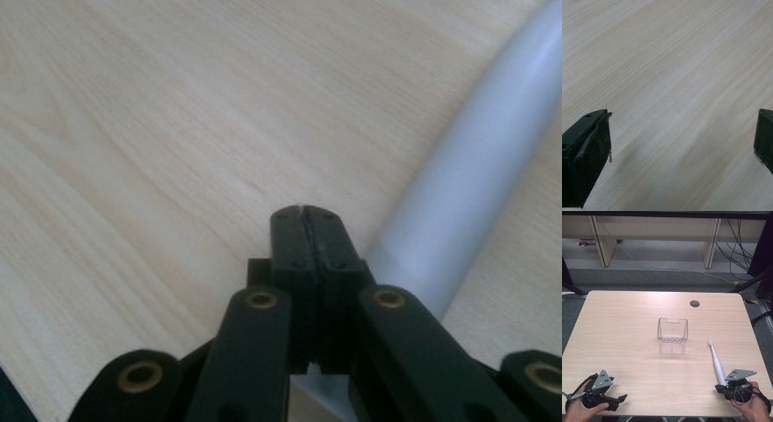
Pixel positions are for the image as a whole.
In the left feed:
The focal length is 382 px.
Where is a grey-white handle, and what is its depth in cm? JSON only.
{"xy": [483, 168], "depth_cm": 12.1}
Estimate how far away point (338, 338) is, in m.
0.078
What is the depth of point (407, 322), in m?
0.065
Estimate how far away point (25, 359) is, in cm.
11.9
